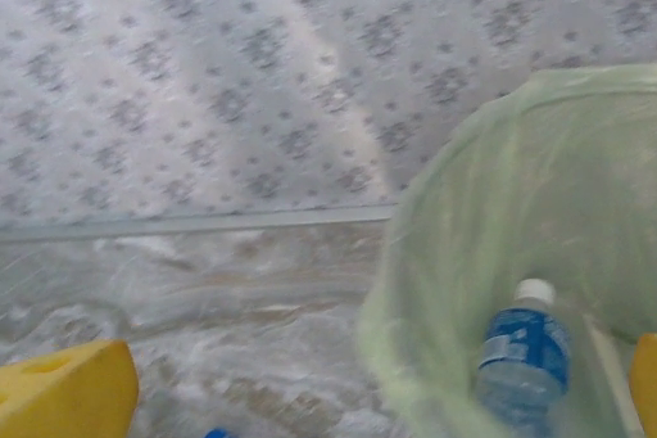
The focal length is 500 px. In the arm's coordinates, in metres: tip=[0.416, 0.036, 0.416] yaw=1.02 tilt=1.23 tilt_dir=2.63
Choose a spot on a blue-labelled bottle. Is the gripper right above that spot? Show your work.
Blue-labelled bottle: pixel (521, 359)
Going straight down, the gripper lands: below the picture
Gap right in the picture: about 0.062 m
Gap up in the picture: about 0.112 m
Picture right, in the arm's axes = (cos(yaw), sin(yaw)) = (cos(1.02), sin(1.02)) = (0.523, 0.852)
Picture up, in the arm's axes = (-sin(yaw), cos(yaw)) = (-0.852, 0.523)
Move = gap right * picture right + gap up * picture up = 0.062 * (0.523, 0.852) + 0.112 * (-0.852, 0.523) = (-0.063, 0.111) m
New position = tip + move = (0.416, 0.036) + (-0.063, 0.111) = (0.353, 0.147) m
Distance to move = sqrt((-0.063)^2 + 0.111^2) = 0.128 m
Lined up (within 0.02 m)? 0.128 >= 0.02, so no
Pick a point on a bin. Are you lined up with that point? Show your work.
Bin: pixel (583, 185)
Going straight down, the gripper lands: below the picture
Gap right in the picture: about 0.118 m
Gap up in the picture: about 0.197 m
Picture right, in the arm's axes = (cos(yaw), sin(yaw)) = (cos(1.02), sin(1.02)) = (0.523, 0.852)
Picture up, in the arm's axes = (-sin(yaw), cos(yaw)) = (-0.852, 0.523)
Move = gap right * picture right + gap up * picture up = 0.118 * (0.523, 0.852) + 0.197 * (-0.852, 0.523) = (-0.106, 0.204) m
New position = tip + move = (0.416, 0.036) + (-0.106, 0.204) = (0.310, 0.240) m
Distance to move = sqrt((-0.106)^2 + 0.204^2) = 0.230 m
Lined up (within 0.02 m)? 0.230 >= 0.02, so no
